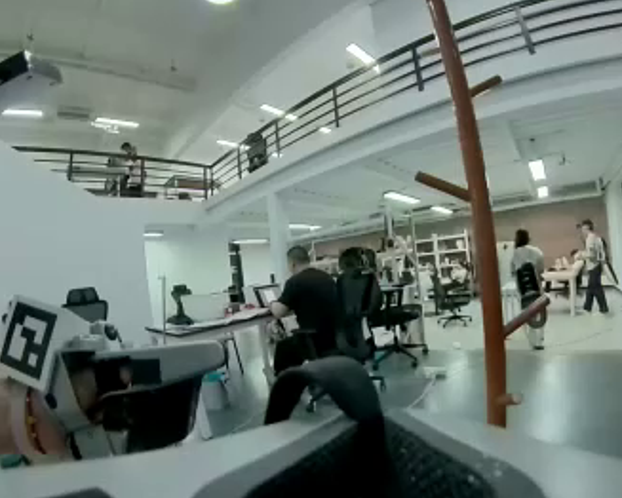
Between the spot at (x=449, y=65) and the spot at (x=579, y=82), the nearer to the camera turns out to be the spot at (x=449, y=65).
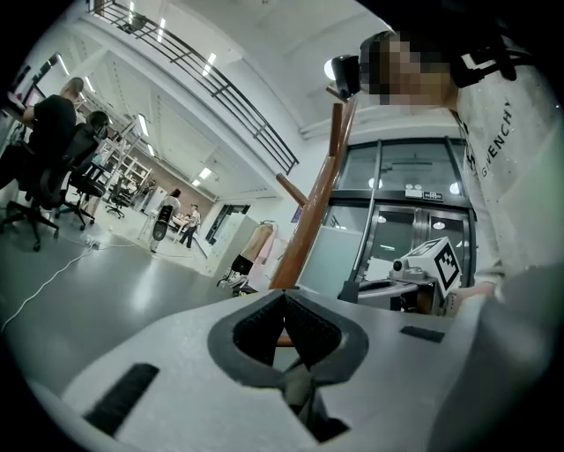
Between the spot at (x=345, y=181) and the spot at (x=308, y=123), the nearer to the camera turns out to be the spot at (x=345, y=181).
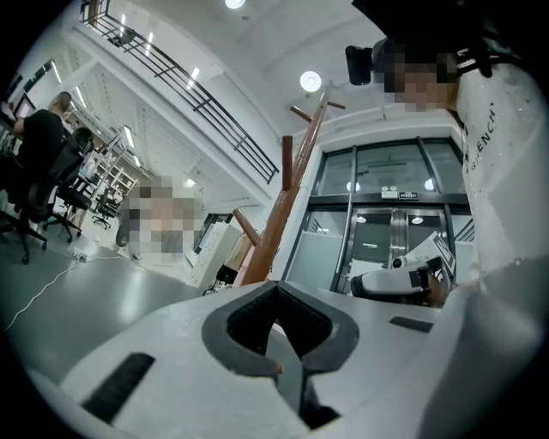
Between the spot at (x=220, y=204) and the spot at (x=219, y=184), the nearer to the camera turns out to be the spot at (x=219, y=184).
